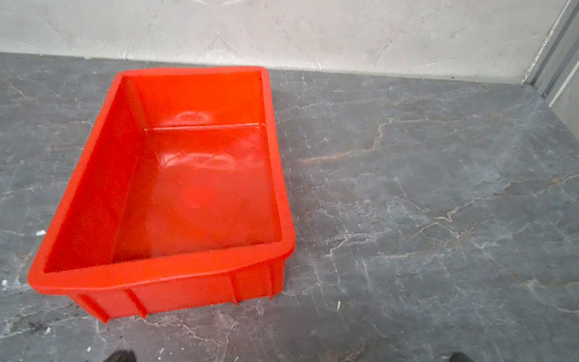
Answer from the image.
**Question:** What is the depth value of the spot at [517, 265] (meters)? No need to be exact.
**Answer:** 0.23

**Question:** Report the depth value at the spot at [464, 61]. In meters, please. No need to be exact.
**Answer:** 0.42

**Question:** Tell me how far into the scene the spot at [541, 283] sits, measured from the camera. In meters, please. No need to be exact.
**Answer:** 0.22

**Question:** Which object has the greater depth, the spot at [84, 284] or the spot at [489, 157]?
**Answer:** spot at [489, 157]

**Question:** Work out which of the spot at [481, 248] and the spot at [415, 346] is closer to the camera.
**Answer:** spot at [415, 346]

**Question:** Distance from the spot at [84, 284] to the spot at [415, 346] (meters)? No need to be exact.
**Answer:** 0.19

